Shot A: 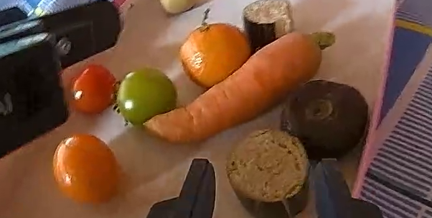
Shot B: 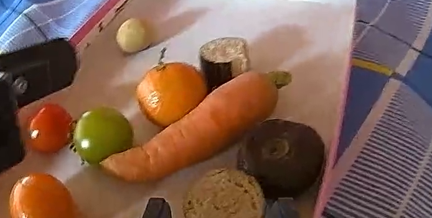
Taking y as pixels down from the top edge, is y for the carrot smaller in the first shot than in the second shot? yes
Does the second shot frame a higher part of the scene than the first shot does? yes
